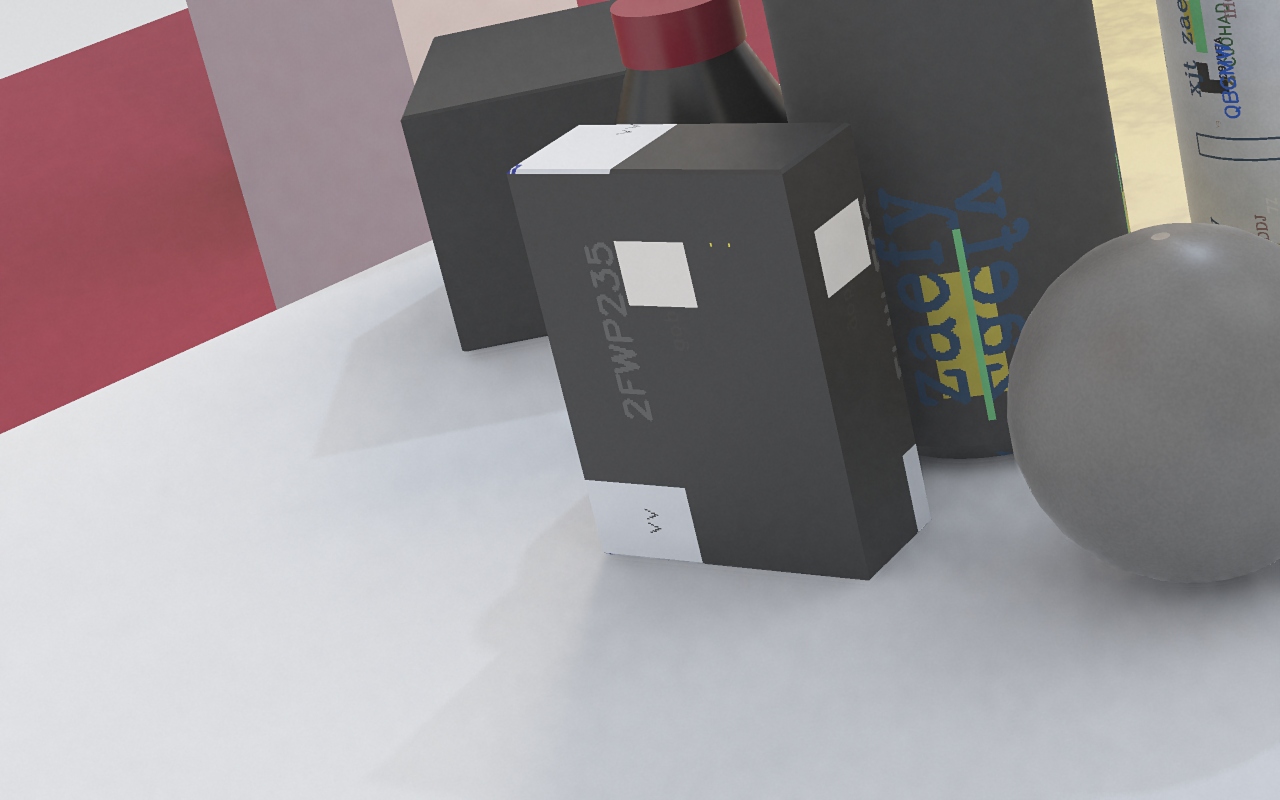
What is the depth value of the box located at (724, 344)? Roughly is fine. approximately 0.59 m
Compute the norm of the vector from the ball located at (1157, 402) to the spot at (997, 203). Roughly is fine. approximately 0.10 m
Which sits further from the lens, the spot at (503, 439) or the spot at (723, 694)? the spot at (503, 439)
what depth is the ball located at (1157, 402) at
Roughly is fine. approximately 0.53 m
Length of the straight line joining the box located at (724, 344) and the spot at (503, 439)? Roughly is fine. approximately 0.14 m
